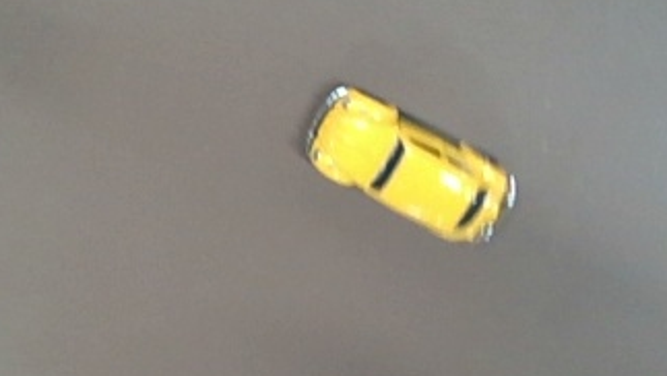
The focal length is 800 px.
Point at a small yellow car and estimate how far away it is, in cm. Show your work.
Position in the image: (362, 143)
Endpoints: (315, 117), (501, 216)
Apparent size = √((501 − 315)² + (216 − 117)²) = 211 px
True size ≈ 11.1 cm
Distance = focal length × true size / apparent size = 800 × 11.1 / 211 = 42.1 cm
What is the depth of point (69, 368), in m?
0.509
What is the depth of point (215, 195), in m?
0.456
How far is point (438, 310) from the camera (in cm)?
47.1
